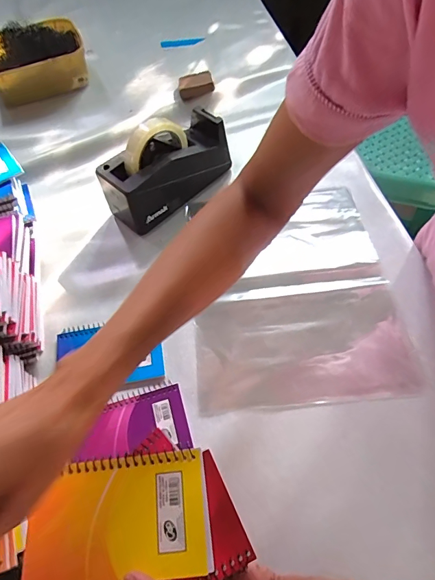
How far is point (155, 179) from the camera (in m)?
0.528
